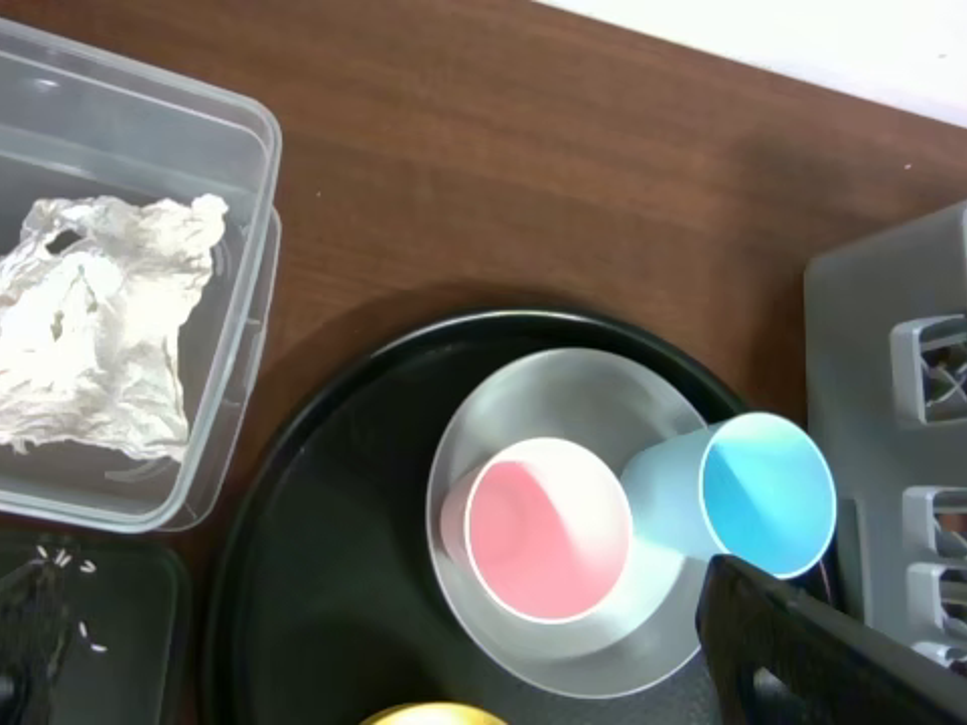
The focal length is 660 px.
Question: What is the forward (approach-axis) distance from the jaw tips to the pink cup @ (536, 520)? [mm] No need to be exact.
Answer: 165 mm

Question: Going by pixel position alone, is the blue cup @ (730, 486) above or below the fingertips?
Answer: Above

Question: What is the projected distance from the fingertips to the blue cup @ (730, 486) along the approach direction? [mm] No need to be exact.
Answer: 211 mm

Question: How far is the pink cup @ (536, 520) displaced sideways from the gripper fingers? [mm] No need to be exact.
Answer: Right by 68 mm

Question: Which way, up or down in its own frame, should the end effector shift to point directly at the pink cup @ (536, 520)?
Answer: Down

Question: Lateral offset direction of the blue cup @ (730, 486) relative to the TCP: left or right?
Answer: Right

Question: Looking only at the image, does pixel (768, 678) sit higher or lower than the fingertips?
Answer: Lower

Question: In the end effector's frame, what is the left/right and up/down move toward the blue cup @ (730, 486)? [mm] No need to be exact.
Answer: Right by 181 mm / down by 138 mm

